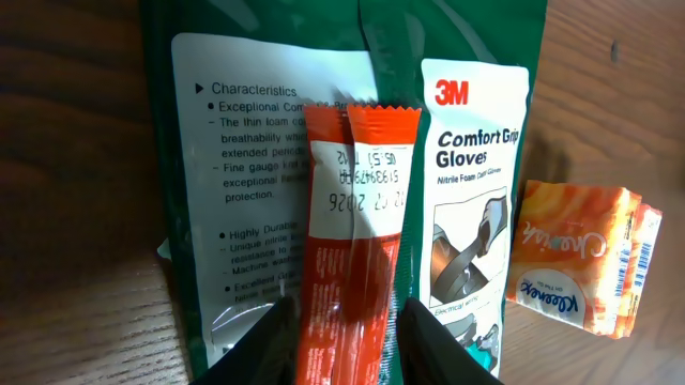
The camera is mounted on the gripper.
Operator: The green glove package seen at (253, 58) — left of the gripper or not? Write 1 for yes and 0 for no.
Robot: 1
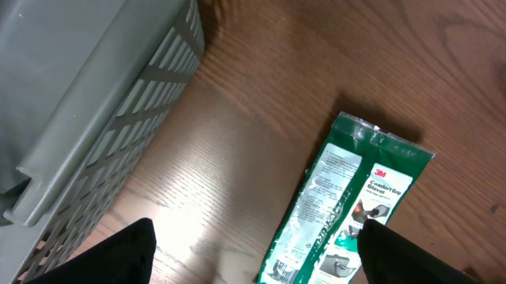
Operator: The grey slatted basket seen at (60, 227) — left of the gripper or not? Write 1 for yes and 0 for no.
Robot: 1
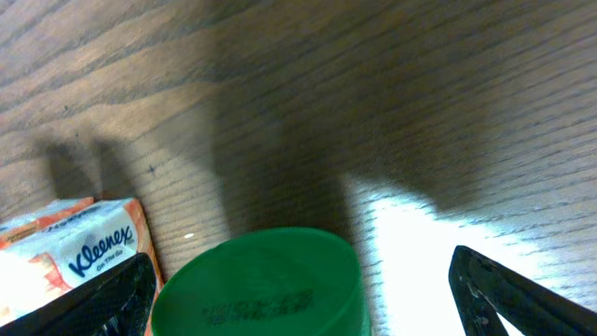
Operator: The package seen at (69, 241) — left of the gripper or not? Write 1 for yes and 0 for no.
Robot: 1
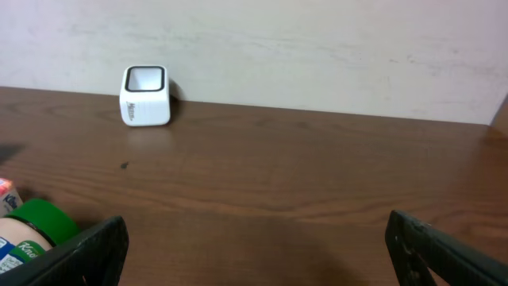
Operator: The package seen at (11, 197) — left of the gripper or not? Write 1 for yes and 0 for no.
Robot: 1
